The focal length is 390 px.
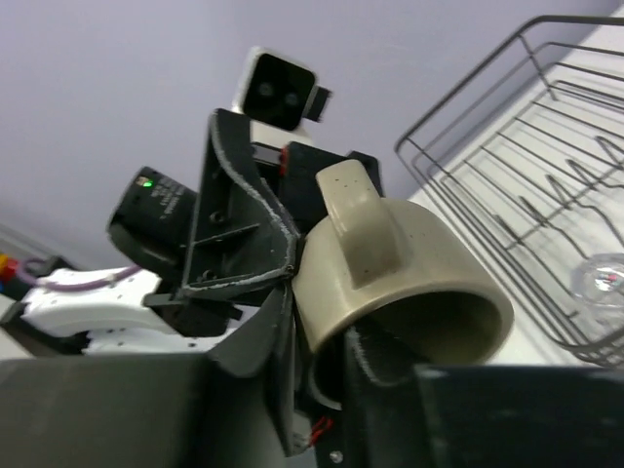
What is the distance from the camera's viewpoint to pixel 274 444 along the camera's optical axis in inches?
3.66

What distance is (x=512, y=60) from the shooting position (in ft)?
1.97

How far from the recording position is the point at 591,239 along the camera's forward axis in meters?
0.39

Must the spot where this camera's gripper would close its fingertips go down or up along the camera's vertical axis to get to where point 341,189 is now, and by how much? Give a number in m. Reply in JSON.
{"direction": "up", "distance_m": 0.032}

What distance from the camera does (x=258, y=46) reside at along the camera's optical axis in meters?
0.54

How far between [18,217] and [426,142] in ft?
2.29

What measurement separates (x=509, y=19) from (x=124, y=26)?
55.1 cm

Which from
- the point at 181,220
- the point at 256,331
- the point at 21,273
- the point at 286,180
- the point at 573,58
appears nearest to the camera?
the point at 256,331

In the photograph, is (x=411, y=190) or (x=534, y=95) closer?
(x=534, y=95)

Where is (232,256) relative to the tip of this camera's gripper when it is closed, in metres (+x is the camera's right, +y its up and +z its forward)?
(-0.039, 0.010, 0.027)

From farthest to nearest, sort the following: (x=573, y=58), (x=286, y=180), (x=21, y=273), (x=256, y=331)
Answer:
(x=573, y=58) > (x=21, y=273) > (x=286, y=180) > (x=256, y=331)

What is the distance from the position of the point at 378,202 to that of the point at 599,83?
0.56 m

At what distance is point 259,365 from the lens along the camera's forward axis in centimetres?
7.6

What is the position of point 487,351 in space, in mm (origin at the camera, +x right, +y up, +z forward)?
(55, -37, 125)

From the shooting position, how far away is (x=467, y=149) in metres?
0.61

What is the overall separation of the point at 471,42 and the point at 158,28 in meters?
0.45

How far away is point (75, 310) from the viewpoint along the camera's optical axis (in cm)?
40.7

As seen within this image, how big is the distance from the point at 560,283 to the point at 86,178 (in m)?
0.67

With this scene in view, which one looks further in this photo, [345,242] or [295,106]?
[295,106]

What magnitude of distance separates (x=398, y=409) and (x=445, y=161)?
0.65m

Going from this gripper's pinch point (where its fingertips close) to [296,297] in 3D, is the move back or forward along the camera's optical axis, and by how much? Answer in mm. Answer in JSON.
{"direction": "back", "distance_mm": 22}

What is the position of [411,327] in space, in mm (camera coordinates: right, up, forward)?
(35, -33, 147)

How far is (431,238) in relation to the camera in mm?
116

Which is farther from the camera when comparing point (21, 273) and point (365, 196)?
point (21, 273)

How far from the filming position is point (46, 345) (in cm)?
44.2

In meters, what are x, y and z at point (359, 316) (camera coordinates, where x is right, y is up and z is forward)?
(0.011, -0.021, 0.105)

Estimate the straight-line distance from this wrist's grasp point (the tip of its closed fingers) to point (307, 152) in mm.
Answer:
105
